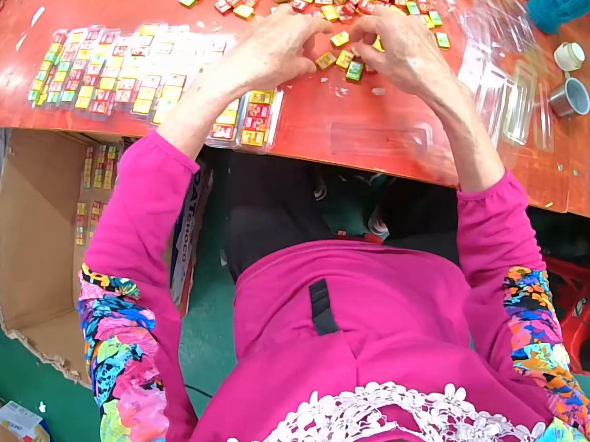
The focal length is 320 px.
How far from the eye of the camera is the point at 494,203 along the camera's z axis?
27.6cm

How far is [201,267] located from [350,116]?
78.6 centimetres

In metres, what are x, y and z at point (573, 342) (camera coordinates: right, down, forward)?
(0.766, 0.361, 0.589)

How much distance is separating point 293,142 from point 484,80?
0.932 ft

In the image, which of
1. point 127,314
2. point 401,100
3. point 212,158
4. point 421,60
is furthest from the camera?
point 212,158

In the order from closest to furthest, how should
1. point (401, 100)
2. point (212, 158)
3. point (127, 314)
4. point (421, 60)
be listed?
point (127, 314)
point (421, 60)
point (401, 100)
point (212, 158)

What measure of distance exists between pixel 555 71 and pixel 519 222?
340 mm

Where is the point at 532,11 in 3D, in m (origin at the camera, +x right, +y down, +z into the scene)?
(0.395, -0.371, 0.344)

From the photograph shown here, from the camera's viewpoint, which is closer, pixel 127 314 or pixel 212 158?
pixel 127 314

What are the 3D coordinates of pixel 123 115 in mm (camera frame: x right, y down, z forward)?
(-235, -137, 366)

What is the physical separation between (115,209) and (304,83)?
0.855 feet

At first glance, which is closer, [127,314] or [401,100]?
[127,314]

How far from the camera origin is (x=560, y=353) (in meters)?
0.20

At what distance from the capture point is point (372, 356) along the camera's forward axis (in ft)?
0.90

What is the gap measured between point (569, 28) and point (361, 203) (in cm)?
82.0

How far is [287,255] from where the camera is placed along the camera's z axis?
0.47 metres

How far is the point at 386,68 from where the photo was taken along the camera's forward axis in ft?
0.94

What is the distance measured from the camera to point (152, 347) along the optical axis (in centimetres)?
22.8

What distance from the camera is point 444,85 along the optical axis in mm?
255

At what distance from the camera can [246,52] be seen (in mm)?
255

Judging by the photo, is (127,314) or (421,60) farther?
(421,60)

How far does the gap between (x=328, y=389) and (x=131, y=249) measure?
0.20 meters

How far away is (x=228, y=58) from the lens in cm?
25.1
